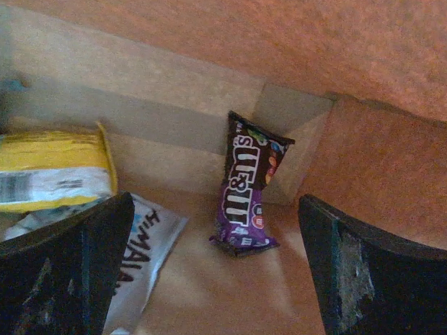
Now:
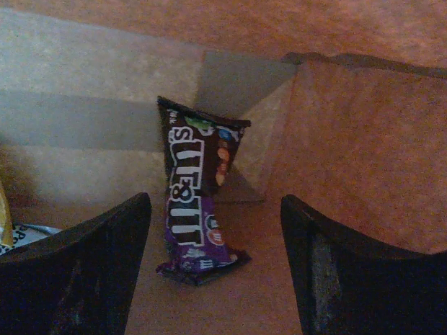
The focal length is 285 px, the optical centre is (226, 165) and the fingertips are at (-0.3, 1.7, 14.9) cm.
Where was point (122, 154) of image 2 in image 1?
[191, 151]
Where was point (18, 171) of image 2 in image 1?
[118, 152]
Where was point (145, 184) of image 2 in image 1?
[202, 176]
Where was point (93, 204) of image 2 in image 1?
[163, 185]
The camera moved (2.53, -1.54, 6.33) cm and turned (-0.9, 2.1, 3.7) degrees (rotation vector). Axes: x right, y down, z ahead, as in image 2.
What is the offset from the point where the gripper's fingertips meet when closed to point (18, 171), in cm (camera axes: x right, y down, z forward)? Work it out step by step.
Match in image 1: (118, 152)
Lens distortion: small
With the camera's turn undone = (118, 152) rotated by (0.9, -2.1, -3.7) degrees = (105, 155)
Shift in x = 105 - 18 = 87 px
Pixels from centre = 105 - 226 = -121 px
Depth = (focal length * move right - pixels from centre * move ahead) / shift = (285 * 2.53 - (-121) * 6.33) / 87 = (721.05 - (-765.93)) / 87 = 1486.98 / 87 = 17.1 cm
Right of the camera ≈ -12.7 cm
Down from the camera ≈ 0.4 cm
Offset = (right, down, depth) - fingertips = (-12.7, 0.4, 17.1) - (-0.3, 1.7, 14.9) = (-12.4, -1.3, 2.2) cm
If I closed now, would that point be between the fingertips? no
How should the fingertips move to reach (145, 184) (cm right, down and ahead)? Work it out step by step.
Match in image 1: (202, 176)
Lens distortion: small
With the camera's turn undone = (202, 176) rotated by (0.9, -2.1, -3.7) degrees = (192, 173)
Shift in x = 192 - 145 = 47 px
Pixels from centre = 192 - 226 = -34 px
Depth = (focal length * move right - pixels from centre * move ahead) / shift = (285 * 2.53 - (-34) * 6.33) / 47 = (721.05 - (-215.22)) / 47 = 936.27 / 47 = 19.9 cm
Right of the camera = (x - centre x) * depth / focal length = (145 - 226) * 19.9 / 285 = -5.7 cm
Down from the camera = (y - centre y) * depth / focal length = (184 - 165) * 19.9 / 285 = 1.3 cm
Offset = (right, down, depth) - fingertips = (-5.7, 1.3, 19.9) - (-0.3, 1.7, 14.9) = (-5.4, -0.4, 5.0) cm
If I closed now, would that point be between the fingertips? no
